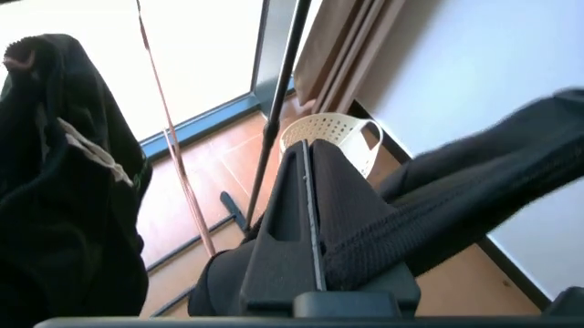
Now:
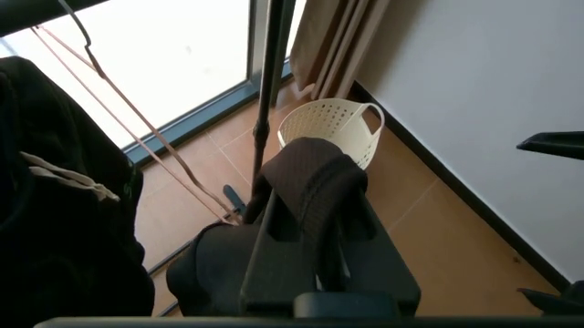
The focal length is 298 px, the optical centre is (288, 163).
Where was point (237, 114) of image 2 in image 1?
[238, 124]
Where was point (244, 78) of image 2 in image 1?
[247, 90]
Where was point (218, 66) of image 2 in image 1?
[224, 76]
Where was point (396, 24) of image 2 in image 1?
[397, 47]
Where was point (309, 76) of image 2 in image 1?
[311, 93]
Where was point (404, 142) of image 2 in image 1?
[399, 161]
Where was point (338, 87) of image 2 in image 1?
[338, 105]
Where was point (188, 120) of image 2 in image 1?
[190, 126]
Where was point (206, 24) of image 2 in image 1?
[217, 34]
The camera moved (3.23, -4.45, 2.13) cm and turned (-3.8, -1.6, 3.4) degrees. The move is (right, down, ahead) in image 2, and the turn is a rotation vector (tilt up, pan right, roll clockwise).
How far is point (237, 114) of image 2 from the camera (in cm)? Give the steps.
Match in image 1: (238, 124)
Lens distortion: small
With the camera's turn undone = (238, 124) rotated by (3.8, 1.6, -3.4) degrees = (243, 107)
Disparity in y = 107 - 114 = -7 px, too small to triangulate
Depth by eye: about 159.5 cm
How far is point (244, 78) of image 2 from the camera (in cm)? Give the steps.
Match in image 1: (247, 90)
Lens distortion: small
With the camera's turn undone = (247, 90) rotated by (3.8, 1.6, -3.4) degrees = (250, 71)
Disparity in y = 71 - 78 = -7 px, too small to triangulate
Depth by eye: about 165.8 cm
